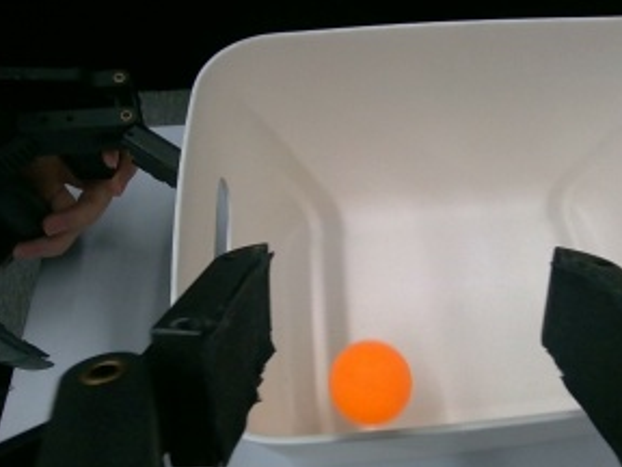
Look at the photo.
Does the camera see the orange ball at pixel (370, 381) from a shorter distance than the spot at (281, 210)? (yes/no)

Yes

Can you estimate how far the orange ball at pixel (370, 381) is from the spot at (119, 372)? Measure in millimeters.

Approx. 180 mm

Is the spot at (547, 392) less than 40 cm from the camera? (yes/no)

Yes

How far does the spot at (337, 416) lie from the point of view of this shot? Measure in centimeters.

Approx. 27.2 cm

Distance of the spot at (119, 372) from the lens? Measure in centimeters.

Approx. 6.9 cm

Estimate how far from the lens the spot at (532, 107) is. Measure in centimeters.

Approx. 26.9 cm

